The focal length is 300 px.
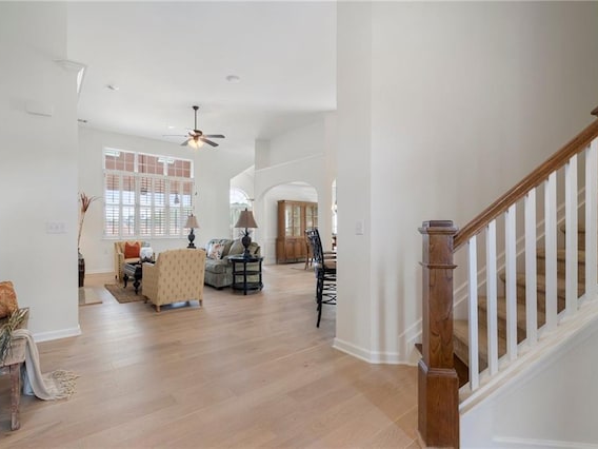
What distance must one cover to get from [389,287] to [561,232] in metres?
1.50

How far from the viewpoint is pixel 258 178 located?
8609 millimetres

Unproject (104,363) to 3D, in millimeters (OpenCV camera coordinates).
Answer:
(-1624, 1155, 2477)

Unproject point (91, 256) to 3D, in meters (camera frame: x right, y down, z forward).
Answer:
(-5.10, 0.79, 7.26)

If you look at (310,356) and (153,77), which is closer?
(310,356)

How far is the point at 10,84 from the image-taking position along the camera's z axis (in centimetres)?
281

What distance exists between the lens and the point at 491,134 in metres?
2.64

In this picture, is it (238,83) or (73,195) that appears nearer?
(73,195)

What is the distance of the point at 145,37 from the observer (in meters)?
3.68

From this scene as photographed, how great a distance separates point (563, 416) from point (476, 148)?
1.94 metres

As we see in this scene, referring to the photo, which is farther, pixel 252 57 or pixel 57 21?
pixel 252 57

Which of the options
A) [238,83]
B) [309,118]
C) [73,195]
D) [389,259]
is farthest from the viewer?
[309,118]

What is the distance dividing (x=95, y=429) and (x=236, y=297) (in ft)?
10.5

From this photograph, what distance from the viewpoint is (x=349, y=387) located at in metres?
2.17

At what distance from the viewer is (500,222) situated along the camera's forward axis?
267cm

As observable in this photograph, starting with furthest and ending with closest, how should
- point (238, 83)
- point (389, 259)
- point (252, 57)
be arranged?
point (238, 83)
point (252, 57)
point (389, 259)

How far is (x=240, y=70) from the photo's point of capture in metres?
4.60

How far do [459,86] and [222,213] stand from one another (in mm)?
7802

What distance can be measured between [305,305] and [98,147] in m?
6.70

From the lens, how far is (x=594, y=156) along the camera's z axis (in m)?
1.55

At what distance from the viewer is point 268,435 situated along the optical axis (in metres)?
1.66

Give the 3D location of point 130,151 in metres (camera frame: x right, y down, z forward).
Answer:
(-4.50, -1.95, 7.92)

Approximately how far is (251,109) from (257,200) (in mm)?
2929
